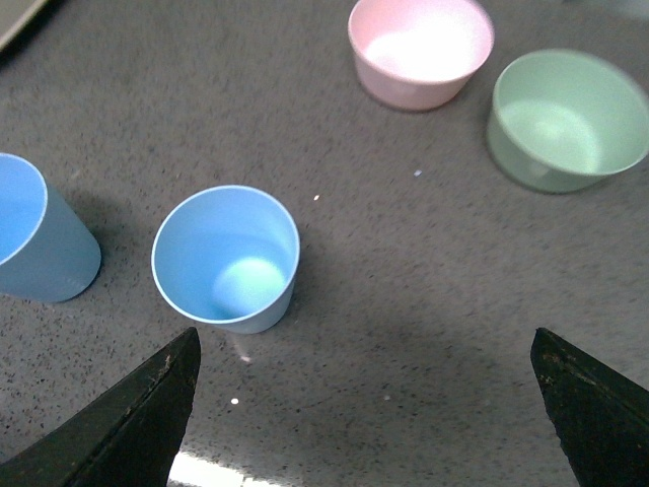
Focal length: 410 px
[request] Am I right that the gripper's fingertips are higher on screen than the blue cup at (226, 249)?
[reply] no
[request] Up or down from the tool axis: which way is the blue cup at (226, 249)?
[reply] down
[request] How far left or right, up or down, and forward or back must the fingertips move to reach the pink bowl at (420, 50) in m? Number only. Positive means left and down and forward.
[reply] -0.081, -0.042, 0.348
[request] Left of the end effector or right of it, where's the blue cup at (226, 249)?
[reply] left
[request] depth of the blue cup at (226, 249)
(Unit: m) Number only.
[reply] 0.269
